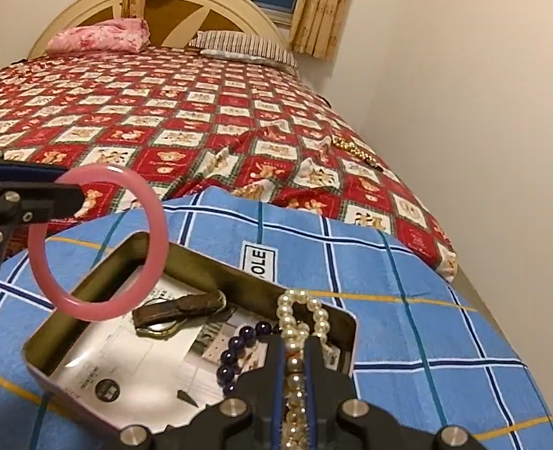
[request] From the camera's viewpoint, is the spot at pixel <156, 328> closer in than the spot at pixel <547, 253>? Yes or no?
[reply] yes
[request] Quick one: depth of the spot at pixel <480, 140>?
[reply] 95.7 cm
[request] Along the viewing direction, how far away is the spot at pixel <118, 347>?
[reply] 18.3 cm
[request] Identify whichever of the spot at pixel <244, 94> and the spot at pixel <478, 416> lies farther from the camera.
[reply] the spot at pixel <244, 94>
[request] What's the z-distance of the spot at pixel <461, 401> from the camera?
[reply] 19.1 cm
